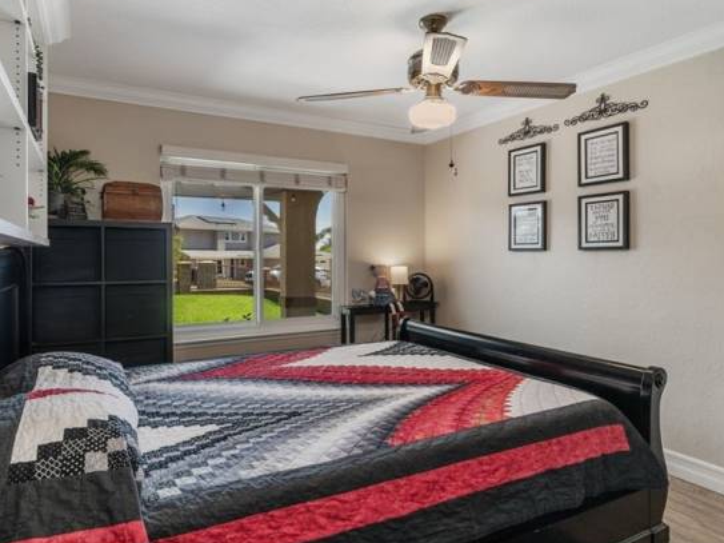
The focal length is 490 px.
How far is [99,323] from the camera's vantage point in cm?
294

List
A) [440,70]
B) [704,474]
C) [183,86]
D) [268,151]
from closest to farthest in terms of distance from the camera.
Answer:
[440,70]
[704,474]
[183,86]
[268,151]

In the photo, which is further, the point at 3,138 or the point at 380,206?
the point at 380,206

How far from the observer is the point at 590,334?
3458 millimetres

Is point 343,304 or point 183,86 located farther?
point 343,304

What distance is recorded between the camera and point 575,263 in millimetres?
3540

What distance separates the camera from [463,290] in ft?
14.8

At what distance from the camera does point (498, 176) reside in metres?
4.12

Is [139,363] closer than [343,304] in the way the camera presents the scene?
Yes

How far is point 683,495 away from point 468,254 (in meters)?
2.30

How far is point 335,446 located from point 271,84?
2.80 meters

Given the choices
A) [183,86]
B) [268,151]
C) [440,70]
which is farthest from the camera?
[268,151]

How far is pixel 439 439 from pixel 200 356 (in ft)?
9.21

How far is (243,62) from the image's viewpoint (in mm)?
3053

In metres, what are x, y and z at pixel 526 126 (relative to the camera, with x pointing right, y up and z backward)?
(1.30, 1.16, -3.85)

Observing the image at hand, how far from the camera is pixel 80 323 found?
9.46ft

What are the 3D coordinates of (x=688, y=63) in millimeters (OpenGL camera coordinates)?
(1912, 1221, -2844)

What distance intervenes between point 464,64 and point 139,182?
2.49 meters

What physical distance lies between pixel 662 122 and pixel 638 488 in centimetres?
224

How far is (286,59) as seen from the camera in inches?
119

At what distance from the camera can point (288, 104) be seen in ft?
12.9

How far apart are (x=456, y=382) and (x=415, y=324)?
100 centimetres

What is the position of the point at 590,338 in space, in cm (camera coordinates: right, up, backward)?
(159, -46, -346)
